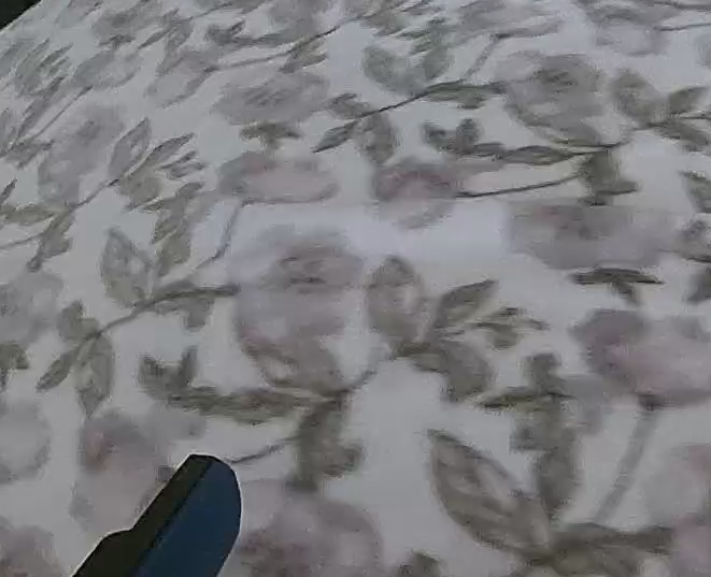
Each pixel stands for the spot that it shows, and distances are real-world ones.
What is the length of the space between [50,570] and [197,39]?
366mm

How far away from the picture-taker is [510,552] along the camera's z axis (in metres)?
0.216

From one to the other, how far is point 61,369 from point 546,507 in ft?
0.755

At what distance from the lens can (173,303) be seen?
0.311m

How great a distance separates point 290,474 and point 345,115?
0.686 ft

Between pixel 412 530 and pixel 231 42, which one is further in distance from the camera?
pixel 231 42

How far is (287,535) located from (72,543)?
3.87 inches

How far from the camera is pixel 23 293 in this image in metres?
0.336

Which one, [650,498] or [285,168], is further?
[285,168]

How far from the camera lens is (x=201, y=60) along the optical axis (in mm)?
437

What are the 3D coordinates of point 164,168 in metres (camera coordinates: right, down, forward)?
(-0.114, -0.068, 0.372)

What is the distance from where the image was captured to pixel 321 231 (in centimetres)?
31.8

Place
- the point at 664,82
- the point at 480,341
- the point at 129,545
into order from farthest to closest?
the point at 664,82 > the point at 480,341 > the point at 129,545

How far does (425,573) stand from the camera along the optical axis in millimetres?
218

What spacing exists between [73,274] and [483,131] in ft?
0.772

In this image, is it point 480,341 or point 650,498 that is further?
point 480,341

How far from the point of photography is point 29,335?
1.043 ft

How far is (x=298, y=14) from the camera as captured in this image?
452 millimetres

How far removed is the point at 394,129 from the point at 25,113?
0.298 m

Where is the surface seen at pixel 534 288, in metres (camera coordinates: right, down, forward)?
(0.076, 0.000, 0.276)

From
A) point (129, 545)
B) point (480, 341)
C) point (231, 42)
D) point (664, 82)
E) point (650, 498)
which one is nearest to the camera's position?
point (129, 545)

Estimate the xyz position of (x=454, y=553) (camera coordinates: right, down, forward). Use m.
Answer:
(0.032, 0.094, 0.220)

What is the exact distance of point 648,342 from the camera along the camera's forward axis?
25.2 centimetres
